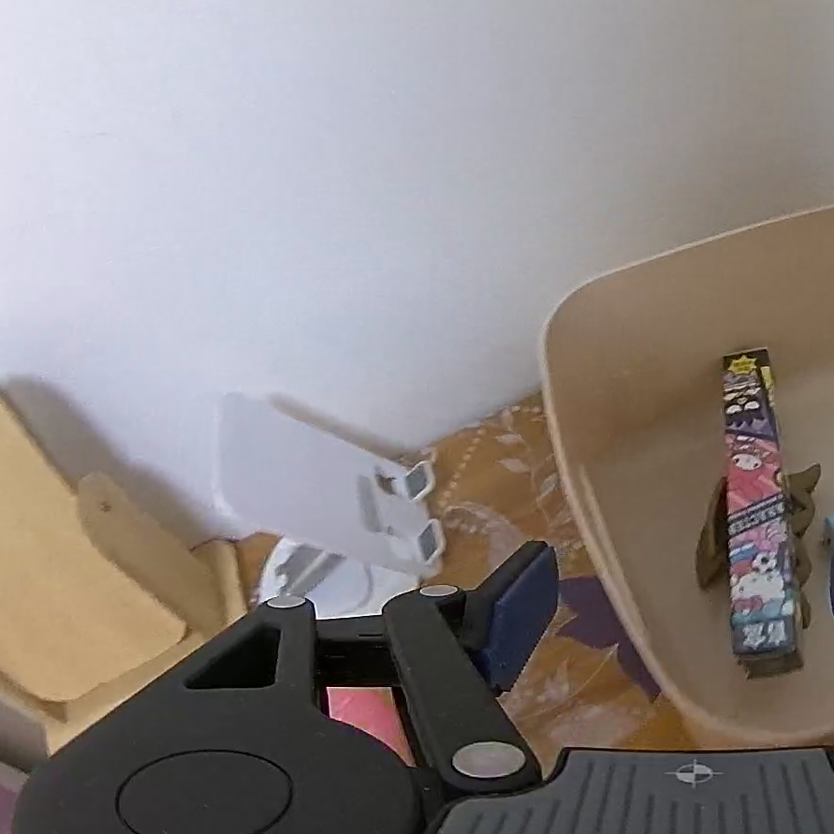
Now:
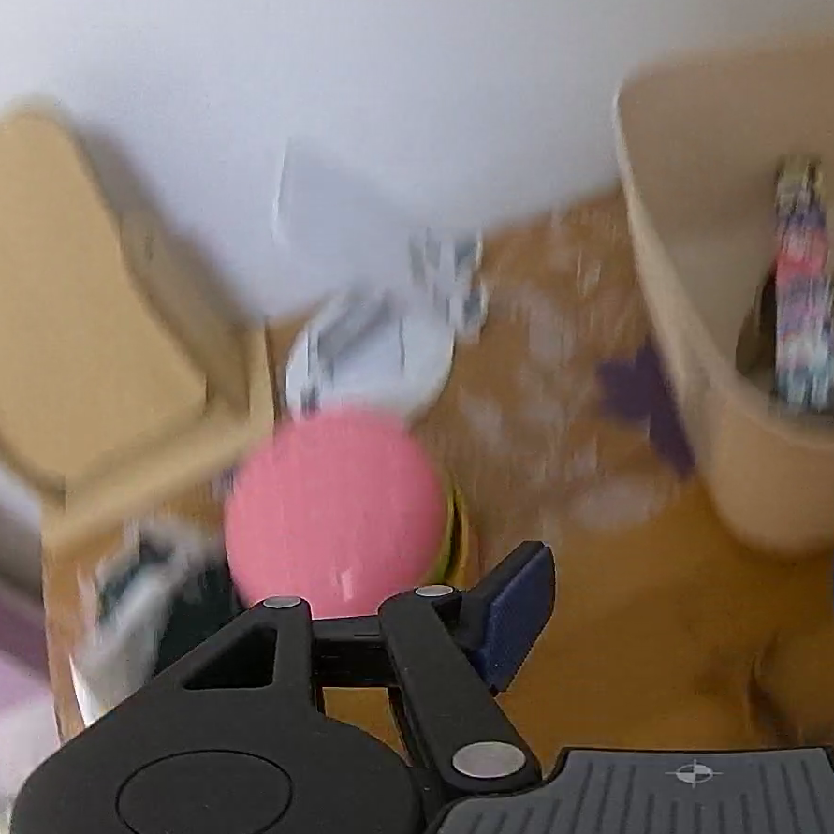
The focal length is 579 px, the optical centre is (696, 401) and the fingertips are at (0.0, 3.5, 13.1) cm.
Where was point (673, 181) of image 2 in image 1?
[609, 407]
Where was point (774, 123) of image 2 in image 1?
[716, 320]
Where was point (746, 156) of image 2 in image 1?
[687, 362]
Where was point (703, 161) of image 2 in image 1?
[641, 377]
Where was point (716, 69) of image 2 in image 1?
[646, 279]
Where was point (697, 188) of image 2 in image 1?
[637, 407]
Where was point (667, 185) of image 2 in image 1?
[603, 414]
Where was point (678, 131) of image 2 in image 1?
[612, 352]
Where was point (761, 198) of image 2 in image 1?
[708, 400]
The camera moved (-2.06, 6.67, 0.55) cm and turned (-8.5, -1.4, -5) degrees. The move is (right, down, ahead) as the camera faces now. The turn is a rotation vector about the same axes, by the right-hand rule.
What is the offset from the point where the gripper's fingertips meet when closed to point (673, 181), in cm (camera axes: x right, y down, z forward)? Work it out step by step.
In image 1: (609, 407)
Lens distortion: too large to triangulate
Depth by eye ≈ 29.2 cm
Right of the camera ≈ -1.2 cm
Down from the camera ≈ -11.7 cm
From the fingertips = (right, down, depth) − fingertips = (-1.2, -11.7, 29.2) − (0.0, 3.5, 13.1) = (-1.2, -15.2, 16.1) cm
Would the fingertips close on that exact spot? no
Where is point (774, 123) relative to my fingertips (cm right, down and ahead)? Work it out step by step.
In image 1: (716, 320)
Lens distortion: too large to triangulate
Depth by eye ≈ 28.4 cm
Right of the camera ≈ 4.2 cm
Down from the camera ≈ -15.0 cm
From the fingertips = (right, down, depth) − fingertips = (4.2, -15.0, 28.4) − (0.0, 3.5, 13.1) = (4.2, -18.5, 15.3) cm
Would the fingertips close on that exact spot? no
